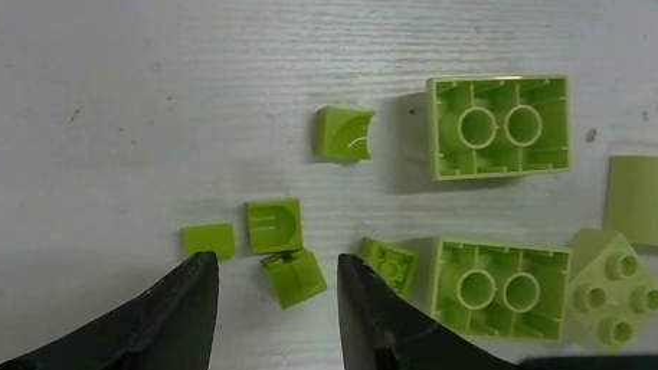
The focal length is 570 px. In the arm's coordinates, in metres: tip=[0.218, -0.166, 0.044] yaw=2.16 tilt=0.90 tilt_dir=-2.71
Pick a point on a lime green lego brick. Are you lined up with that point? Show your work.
Lime green lego brick: at (494, 290)
Going straight down, the gripper lands at: (272, 256)
Offset right in the image: about 0.071 m
Offset up in the image: about -0.013 m
Image right, in the arm's axes = (cos(yaw), sin(yaw)) = (cos(2.16), sin(2.16)) = (-0.556, 0.831)
Image up, in the arm's axes = (-sin(yaw), cos(yaw)) = (-0.831, -0.556)
Move = offset right * image right + offset up * image up = 0.071 * (-0.556, 0.831) + (-0.013) * (-0.831, -0.556) = (-0.029, 0.066) m
Target = tip + move = (0.218, -0.166) + (-0.029, 0.066) = (0.189, -0.100) m
Length of the move = sqrt((-0.029)^2 + 0.066^2) = 0.072 m
Lined up (within 0.02 m)? 0.072 >= 0.02, so no
